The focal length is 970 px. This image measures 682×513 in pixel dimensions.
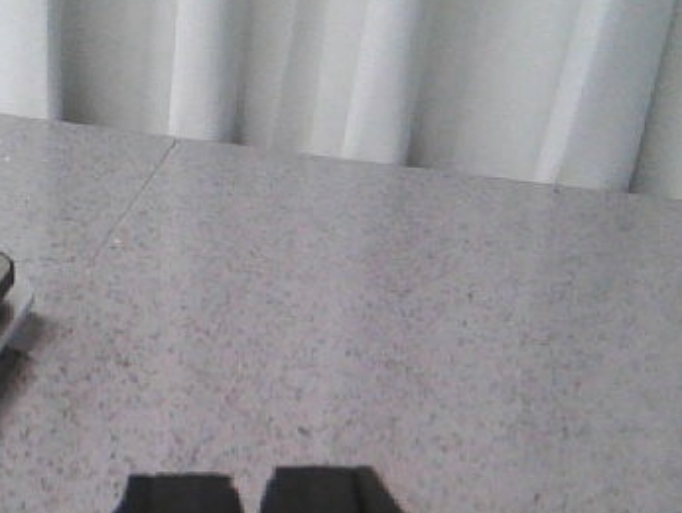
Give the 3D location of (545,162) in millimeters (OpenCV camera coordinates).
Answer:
(145, -67, 725)

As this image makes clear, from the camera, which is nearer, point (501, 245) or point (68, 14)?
point (501, 245)

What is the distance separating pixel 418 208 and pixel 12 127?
0.29 metres

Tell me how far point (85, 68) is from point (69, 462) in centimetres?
44.2

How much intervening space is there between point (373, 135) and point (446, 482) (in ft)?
1.25

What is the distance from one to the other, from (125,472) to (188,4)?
1.372 feet

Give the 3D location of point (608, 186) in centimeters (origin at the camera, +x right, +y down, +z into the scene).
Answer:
(19.0, -5.0, 73.1)

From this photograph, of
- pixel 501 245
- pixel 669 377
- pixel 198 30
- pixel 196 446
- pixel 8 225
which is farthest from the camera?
pixel 198 30

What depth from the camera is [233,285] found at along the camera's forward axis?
1.633 feet

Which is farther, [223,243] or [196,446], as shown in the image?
[223,243]

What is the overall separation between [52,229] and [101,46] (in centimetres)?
24.3

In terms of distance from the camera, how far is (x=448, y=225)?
0.61 metres

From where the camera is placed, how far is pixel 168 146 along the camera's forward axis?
2.236 feet

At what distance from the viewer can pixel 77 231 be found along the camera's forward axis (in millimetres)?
529

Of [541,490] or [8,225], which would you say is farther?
[8,225]

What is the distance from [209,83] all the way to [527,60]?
0.22 metres

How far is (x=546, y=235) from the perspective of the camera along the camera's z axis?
0.62 meters

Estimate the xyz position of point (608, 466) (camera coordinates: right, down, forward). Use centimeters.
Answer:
(10.5, 8.3, 39.9)

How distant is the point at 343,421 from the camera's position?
15.66 inches

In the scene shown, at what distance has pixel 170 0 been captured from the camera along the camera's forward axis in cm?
69.5

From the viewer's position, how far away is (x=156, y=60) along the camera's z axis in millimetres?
720

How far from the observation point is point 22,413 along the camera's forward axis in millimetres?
368

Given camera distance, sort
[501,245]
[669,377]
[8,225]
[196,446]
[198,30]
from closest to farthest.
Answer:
[196,446]
[669,377]
[8,225]
[501,245]
[198,30]
